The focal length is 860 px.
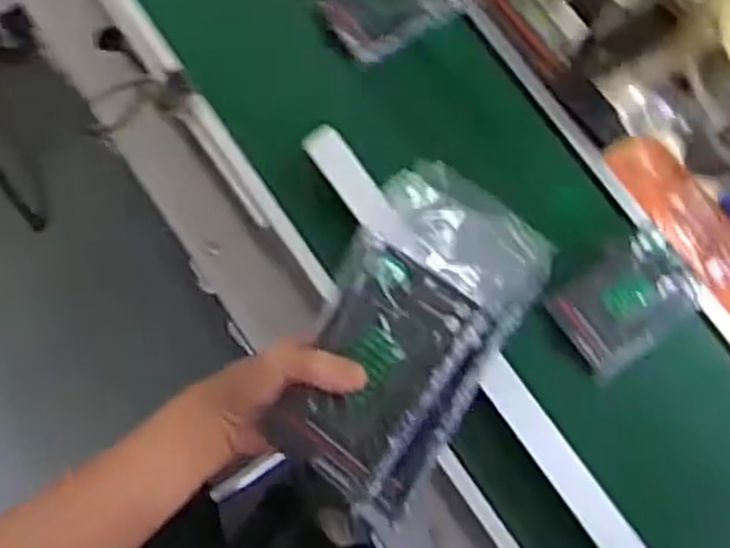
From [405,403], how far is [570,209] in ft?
1.306

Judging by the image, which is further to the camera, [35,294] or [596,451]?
[35,294]

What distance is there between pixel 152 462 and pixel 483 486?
1.017ft

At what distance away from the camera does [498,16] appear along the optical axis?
2.691ft

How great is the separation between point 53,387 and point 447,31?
109.0 cm

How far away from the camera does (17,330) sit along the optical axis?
62.18 inches

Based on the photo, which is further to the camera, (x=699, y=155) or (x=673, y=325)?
(x=699, y=155)

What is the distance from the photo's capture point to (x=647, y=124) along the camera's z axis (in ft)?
2.936

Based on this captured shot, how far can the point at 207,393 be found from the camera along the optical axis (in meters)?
0.530

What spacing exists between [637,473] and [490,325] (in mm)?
330

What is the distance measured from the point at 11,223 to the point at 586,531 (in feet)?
4.074

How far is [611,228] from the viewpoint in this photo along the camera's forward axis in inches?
31.18

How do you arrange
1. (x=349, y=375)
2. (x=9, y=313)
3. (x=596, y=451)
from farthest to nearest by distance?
(x=9, y=313) → (x=596, y=451) → (x=349, y=375)

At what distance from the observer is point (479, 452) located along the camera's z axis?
72.3cm

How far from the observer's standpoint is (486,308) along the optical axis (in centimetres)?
49.8

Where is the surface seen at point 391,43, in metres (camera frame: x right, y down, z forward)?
(0.025, -0.216, 0.803)

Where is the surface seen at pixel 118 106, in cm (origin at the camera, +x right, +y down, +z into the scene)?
(-25.5, -17.3, 88.1)

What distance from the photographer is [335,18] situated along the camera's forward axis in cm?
80.0

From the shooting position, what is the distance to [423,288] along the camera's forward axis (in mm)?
493

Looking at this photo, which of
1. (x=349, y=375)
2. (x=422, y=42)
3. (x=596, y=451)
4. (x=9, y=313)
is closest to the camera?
(x=349, y=375)

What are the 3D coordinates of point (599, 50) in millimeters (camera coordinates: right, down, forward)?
(248, -237, 911)

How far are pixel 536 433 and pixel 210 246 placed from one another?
372mm
